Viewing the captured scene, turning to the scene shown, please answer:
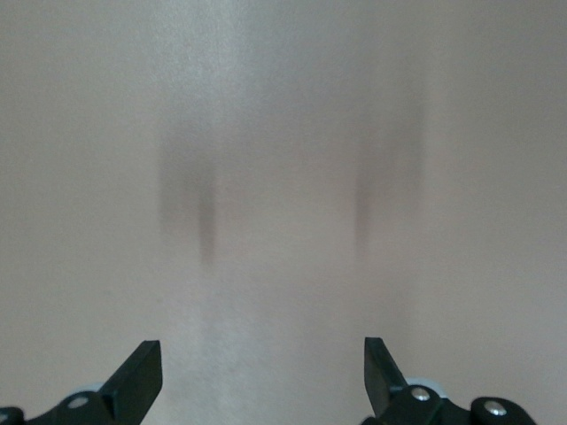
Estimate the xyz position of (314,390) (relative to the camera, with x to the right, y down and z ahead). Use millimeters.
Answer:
(18, 113, 222)

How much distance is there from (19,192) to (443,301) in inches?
10.55

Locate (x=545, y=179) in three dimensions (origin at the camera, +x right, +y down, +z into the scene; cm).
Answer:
(16.6, -2.4, 21.8)

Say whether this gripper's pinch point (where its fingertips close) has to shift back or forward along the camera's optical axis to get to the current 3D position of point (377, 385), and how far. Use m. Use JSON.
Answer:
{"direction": "back", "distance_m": 0.039}

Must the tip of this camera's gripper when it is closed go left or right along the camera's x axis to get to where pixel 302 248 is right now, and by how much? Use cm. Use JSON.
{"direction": "right", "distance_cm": 2.0}

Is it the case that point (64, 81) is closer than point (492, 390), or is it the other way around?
point (64, 81)

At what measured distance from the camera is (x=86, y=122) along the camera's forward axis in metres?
0.197

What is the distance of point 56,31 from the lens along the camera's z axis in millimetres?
191

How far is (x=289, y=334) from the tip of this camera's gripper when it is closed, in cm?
5.6

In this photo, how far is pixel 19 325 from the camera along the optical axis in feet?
0.675

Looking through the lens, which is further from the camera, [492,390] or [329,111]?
[492,390]

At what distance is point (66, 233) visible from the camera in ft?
0.665

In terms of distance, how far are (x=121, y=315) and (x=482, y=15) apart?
0.285m

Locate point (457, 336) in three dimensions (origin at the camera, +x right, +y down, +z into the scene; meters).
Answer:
(0.113, 0.080, 0.225)

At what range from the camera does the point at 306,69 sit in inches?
7.96

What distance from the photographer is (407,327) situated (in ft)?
0.728

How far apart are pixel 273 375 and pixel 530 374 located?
17.4 cm

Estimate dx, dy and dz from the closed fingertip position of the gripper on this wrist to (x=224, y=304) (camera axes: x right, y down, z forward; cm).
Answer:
(-2.8, -0.8, 4.9)

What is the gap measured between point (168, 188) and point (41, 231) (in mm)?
80

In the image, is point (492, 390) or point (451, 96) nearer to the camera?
point (451, 96)

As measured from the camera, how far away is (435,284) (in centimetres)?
22.0

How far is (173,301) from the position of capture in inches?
8.29

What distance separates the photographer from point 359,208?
0.213 metres

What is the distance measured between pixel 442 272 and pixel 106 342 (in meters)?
0.216

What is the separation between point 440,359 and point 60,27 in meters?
0.306
